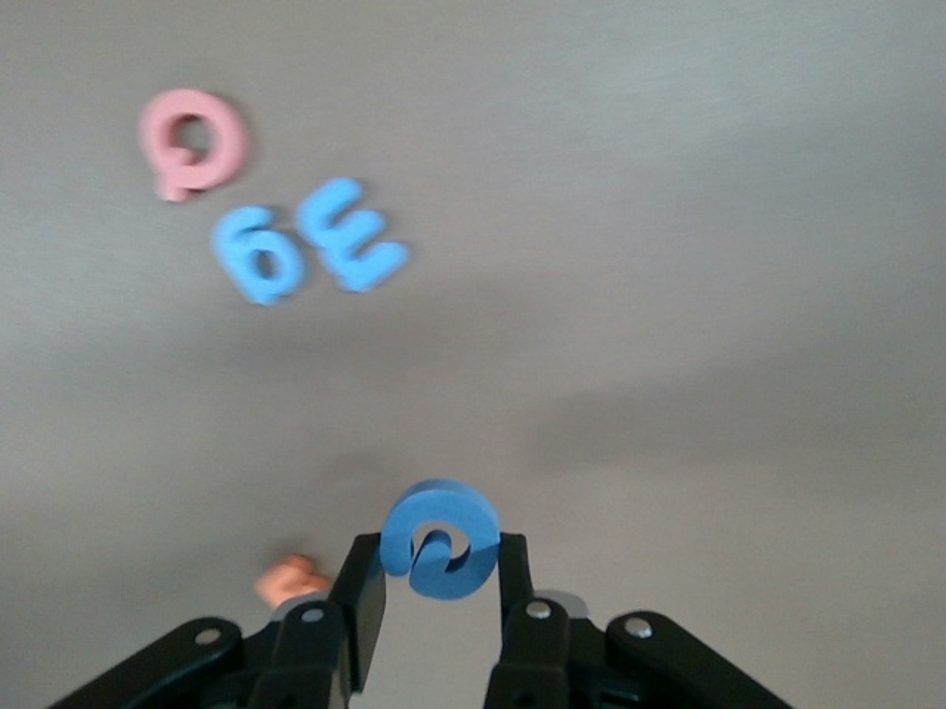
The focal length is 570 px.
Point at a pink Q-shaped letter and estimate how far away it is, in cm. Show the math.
Pixel: (182, 176)
Edge pixels: (178, 91), (210, 186)
Size in pixels = √((210 − 178)² + (186 − 91)²) = 100 px
True size ≈ 3.2 cm
Distance from the camera = focal length × true size / size in pixels = 570 × 3.2 / 100 = 18.2 cm
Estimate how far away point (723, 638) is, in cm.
24.7
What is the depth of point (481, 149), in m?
0.202
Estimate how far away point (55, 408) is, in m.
0.227
